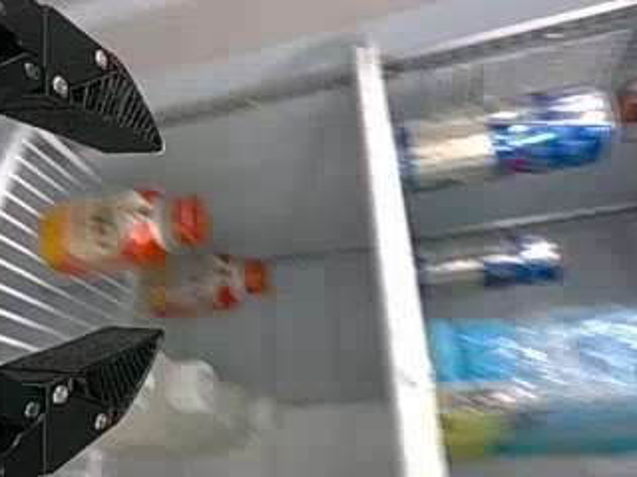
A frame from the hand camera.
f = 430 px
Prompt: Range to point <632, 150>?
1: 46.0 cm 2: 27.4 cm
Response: 1

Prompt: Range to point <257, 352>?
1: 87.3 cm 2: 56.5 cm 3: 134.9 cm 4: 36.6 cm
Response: 2

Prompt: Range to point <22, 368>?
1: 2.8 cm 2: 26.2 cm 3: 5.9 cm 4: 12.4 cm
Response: 4

